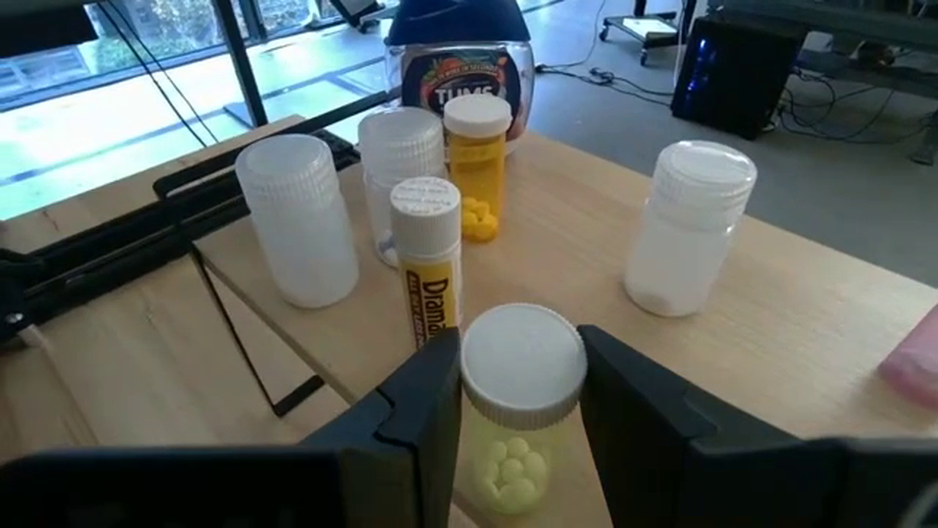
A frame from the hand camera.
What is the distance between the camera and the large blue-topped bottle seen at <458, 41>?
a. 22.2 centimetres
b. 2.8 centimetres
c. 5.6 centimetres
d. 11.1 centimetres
a. 22.2 centimetres
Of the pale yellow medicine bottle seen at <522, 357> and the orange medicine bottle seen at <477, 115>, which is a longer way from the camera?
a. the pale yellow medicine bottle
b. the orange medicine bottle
b. the orange medicine bottle
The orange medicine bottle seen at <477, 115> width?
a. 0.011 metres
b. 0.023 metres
b. 0.023 metres
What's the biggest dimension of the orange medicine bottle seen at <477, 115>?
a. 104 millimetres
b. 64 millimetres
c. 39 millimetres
b. 64 millimetres
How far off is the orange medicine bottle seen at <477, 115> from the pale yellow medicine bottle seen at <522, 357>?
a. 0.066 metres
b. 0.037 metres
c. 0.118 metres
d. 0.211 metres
c. 0.118 metres
